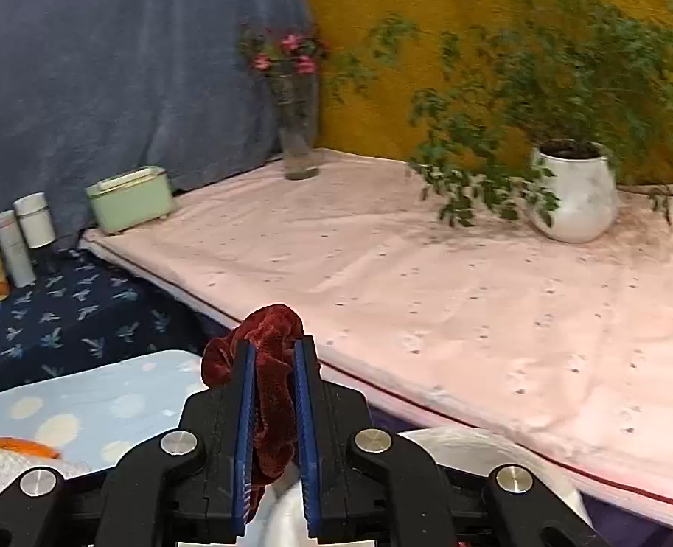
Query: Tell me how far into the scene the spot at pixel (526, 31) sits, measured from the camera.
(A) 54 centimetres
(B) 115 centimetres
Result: (A) 54 centimetres
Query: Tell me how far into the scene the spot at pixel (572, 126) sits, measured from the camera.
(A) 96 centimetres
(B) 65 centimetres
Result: (B) 65 centimetres
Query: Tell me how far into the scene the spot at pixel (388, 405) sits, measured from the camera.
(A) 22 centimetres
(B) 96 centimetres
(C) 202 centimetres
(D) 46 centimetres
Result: (D) 46 centimetres
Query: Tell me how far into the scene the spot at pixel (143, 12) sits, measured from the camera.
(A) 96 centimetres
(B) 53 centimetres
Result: (A) 96 centimetres
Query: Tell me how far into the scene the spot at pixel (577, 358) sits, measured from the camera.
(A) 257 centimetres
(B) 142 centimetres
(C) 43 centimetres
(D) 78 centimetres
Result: (C) 43 centimetres
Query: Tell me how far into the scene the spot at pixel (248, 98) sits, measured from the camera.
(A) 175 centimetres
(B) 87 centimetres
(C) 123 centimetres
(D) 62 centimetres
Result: (C) 123 centimetres
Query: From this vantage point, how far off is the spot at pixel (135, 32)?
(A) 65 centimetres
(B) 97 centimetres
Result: (B) 97 centimetres
